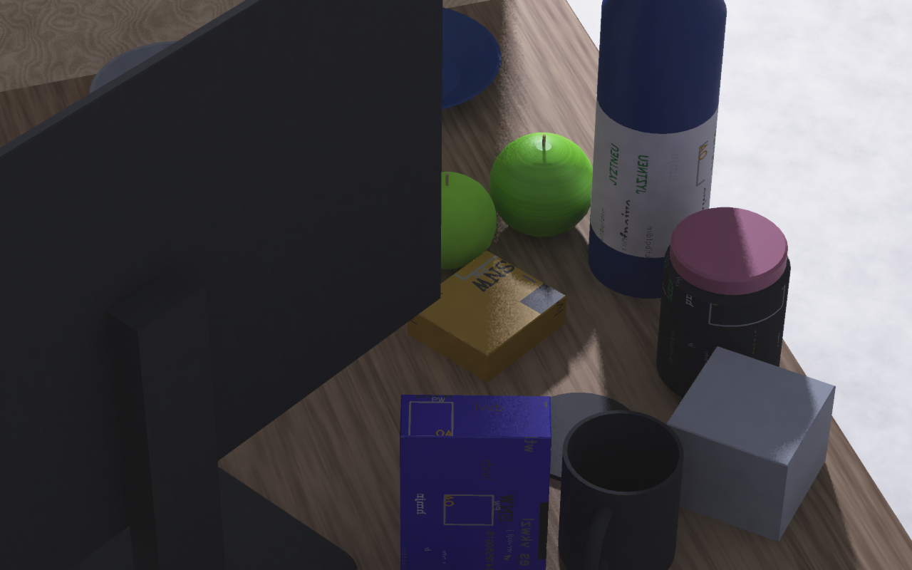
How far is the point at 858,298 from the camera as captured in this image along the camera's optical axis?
131.35 inches

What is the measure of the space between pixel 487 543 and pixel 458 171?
473mm

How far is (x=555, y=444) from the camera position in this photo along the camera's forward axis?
1879mm

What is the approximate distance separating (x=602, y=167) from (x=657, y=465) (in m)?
0.259

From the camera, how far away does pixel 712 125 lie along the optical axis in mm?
1925

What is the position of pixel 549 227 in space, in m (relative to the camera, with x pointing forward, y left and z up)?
(2.024, -0.071, 0.043)

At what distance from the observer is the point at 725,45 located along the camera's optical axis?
3.738 m

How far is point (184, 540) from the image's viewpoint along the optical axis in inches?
66.58

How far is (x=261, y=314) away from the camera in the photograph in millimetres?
1691

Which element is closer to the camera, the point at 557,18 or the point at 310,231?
the point at 310,231

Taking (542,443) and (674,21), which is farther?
(674,21)

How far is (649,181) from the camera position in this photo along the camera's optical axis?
1931 millimetres

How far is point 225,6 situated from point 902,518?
3.562 feet

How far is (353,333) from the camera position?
70.28 inches

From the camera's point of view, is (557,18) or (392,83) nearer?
(392,83)

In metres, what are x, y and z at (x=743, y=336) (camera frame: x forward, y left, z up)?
(1.864, -0.200, -0.036)

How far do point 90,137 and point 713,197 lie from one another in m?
2.072

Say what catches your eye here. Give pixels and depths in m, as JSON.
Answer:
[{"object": "box", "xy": [751, 441], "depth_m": 1.785}]
